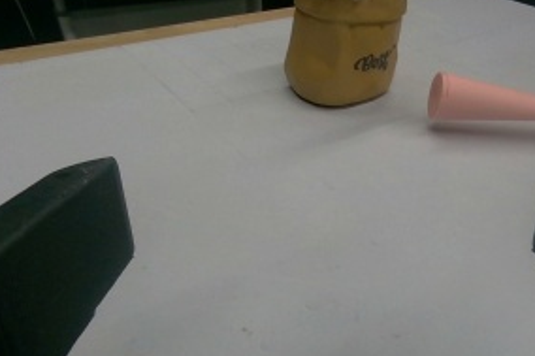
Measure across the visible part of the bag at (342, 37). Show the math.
True size ≈ 7.3 cm
Edges: (293, 30), (395, 46)
Size in the image = √((395 - 293)² + (46 - 30)²) = 103 px
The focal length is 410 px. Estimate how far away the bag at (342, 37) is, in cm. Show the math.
Depth = focal length · true size / size in the image = 410 · 7.3 / 103 = 29.1 cm
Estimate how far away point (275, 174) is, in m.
0.231
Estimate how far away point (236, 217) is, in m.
0.202
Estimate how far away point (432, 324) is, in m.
0.160
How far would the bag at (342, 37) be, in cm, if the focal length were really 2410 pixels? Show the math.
Depth = focal length · true size / size in the image = 2410 · 7.3 / 103 = 170.8 cm
